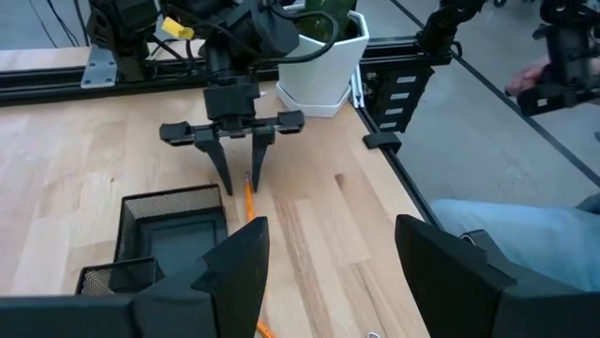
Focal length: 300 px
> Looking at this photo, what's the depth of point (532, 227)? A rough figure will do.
approximately 64 centimeters
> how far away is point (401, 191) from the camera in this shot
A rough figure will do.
approximately 42 centimeters
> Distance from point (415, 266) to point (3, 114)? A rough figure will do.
approximately 62 centimeters
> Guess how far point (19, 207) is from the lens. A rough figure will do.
approximately 36 centimeters
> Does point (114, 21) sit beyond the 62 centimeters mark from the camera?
no
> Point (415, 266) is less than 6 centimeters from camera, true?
no
